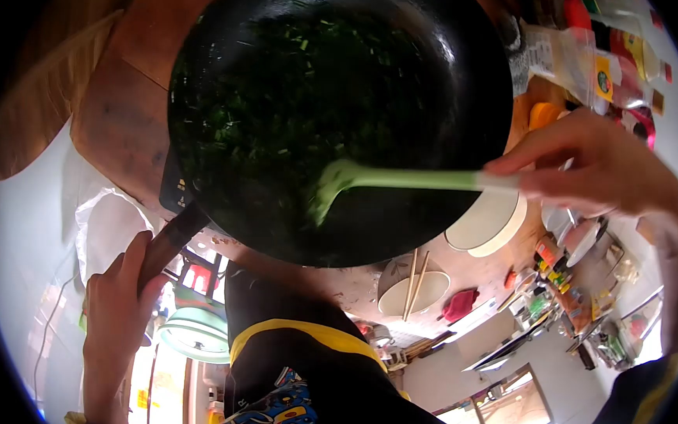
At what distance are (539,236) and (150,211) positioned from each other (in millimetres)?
989

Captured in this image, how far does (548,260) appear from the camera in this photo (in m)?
0.54

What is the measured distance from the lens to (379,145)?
27.6cm

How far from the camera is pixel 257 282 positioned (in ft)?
1.39

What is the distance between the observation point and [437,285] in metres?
0.46

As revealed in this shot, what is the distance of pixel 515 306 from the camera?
91.9 cm

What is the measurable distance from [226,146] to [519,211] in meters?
0.61

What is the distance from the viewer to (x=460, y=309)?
2.097ft

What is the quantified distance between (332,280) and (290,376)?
0.801ft

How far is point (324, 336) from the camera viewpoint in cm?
32.8

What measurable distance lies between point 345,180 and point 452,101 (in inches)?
6.41

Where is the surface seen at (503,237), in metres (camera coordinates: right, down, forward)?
(0.428, 0.068, 0.520)

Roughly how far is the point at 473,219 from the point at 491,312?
0.81 meters

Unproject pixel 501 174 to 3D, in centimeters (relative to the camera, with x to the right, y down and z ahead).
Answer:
(10.9, -2.5, 13.4)

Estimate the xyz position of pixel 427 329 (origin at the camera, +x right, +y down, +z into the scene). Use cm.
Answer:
(34.0, 45.8, 80.8)

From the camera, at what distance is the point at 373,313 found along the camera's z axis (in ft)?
1.99

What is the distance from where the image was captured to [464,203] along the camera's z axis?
0.22m

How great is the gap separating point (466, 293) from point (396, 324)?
24.5 cm
